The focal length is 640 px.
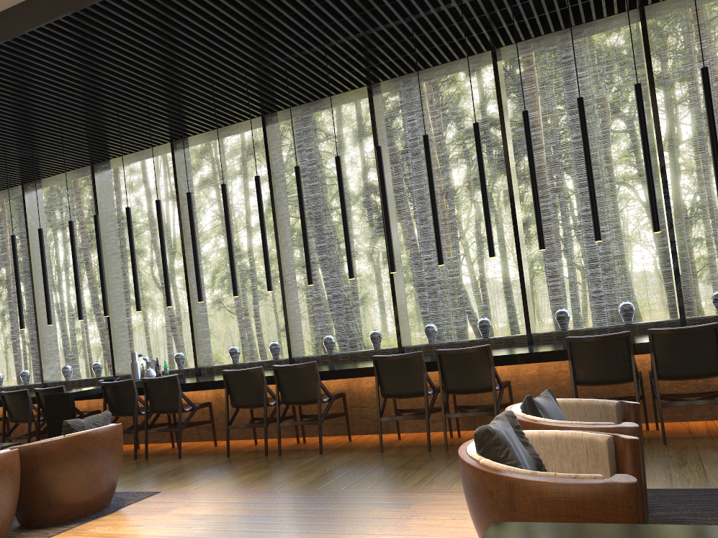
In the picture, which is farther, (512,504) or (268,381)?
(268,381)

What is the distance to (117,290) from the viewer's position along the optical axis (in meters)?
9.55

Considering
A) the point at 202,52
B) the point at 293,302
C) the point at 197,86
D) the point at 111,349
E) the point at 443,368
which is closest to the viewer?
the point at 443,368

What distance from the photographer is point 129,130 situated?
27.5 ft

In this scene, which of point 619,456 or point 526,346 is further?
point 526,346

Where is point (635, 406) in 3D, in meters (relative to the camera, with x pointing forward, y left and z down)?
(3.14, -1.38, 0.69)

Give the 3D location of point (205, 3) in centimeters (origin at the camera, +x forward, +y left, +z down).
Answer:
(560, 131, -227)

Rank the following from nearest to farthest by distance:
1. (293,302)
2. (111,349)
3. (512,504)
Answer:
(512,504)
(293,302)
(111,349)

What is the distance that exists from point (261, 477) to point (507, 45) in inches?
204

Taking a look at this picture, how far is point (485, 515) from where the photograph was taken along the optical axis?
2017 millimetres

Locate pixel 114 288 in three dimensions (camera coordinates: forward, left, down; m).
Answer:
(9.51, 3.66, 0.29)

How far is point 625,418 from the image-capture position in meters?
3.21

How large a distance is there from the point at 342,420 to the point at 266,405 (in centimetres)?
92

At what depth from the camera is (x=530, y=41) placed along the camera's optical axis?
7.05 m

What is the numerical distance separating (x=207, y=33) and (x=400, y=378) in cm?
367

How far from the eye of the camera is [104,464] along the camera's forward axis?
430 centimetres

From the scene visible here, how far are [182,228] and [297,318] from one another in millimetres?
2158

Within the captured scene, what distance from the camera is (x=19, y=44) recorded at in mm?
5791

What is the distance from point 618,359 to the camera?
471 cm

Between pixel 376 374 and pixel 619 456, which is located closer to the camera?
pixel 619 456

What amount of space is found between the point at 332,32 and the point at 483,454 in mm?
5642

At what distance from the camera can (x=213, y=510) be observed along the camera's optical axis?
4.08 metres

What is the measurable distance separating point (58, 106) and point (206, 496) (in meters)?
4.96
